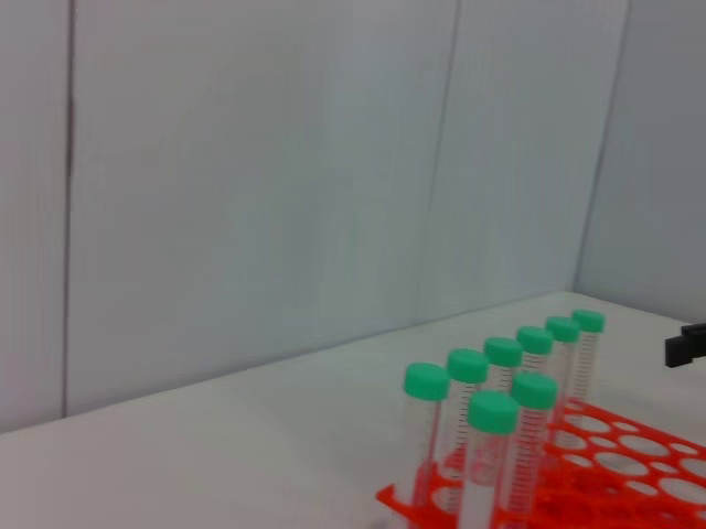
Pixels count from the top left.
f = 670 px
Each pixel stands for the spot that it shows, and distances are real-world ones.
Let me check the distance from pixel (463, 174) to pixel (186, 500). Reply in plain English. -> They're about 48.0 cm apart.
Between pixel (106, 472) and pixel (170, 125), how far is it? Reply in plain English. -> Close to 24.1 cm.
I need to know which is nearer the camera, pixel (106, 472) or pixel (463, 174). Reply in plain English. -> Pixel (106, 472) sits closer.
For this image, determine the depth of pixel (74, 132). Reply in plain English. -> I'd say 44.2 cm.
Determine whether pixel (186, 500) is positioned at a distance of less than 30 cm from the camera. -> no
